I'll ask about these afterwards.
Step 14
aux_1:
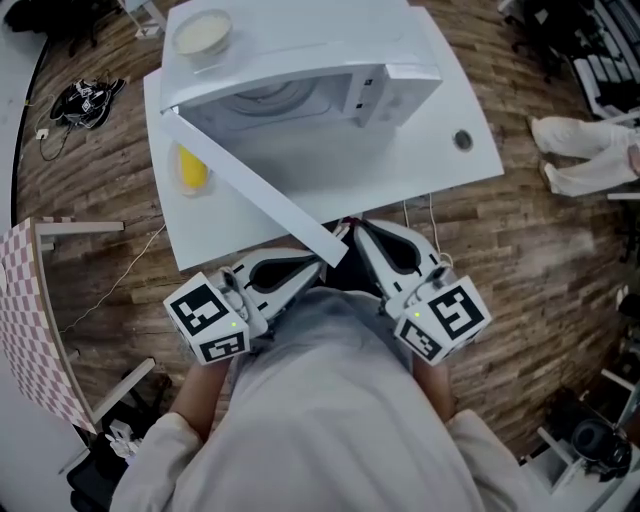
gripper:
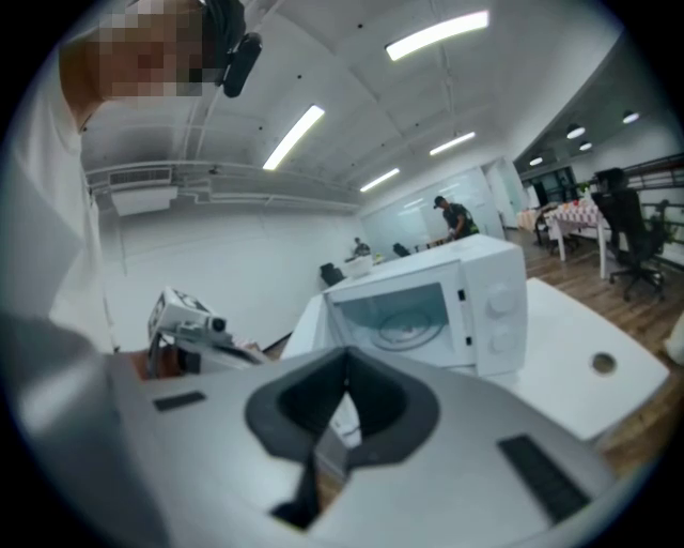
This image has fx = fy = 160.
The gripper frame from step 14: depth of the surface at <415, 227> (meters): 4.8
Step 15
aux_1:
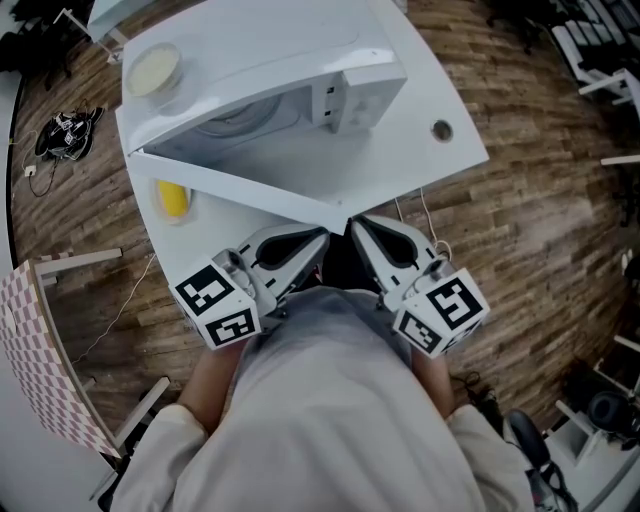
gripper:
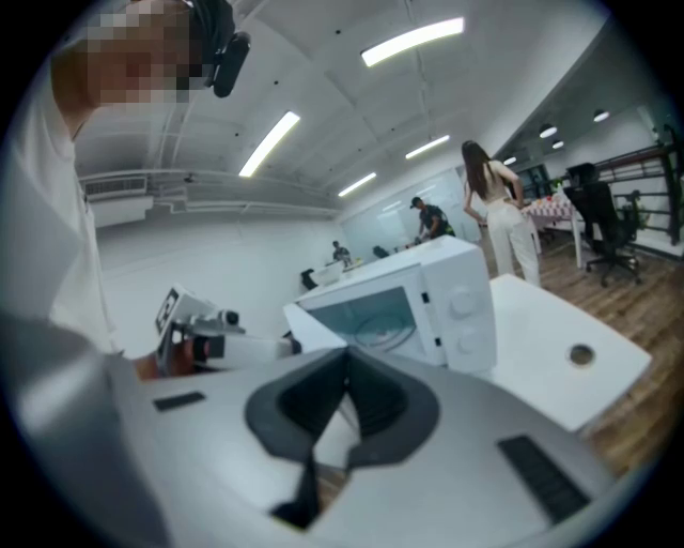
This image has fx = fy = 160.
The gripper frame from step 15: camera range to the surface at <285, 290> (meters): 3.4
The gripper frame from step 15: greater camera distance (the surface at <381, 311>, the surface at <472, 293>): surface at <381, 311>
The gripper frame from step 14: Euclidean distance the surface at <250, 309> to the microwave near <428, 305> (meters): 2.9
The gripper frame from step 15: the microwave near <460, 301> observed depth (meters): 0.2
